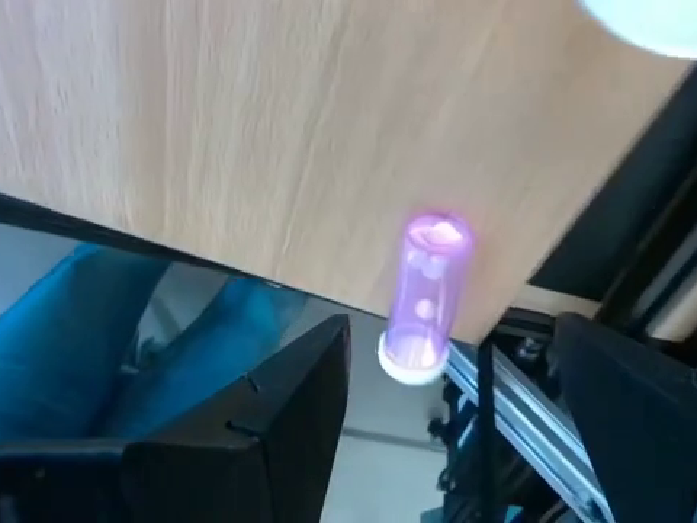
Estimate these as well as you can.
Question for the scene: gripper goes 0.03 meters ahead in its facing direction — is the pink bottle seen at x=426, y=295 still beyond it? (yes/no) Yes
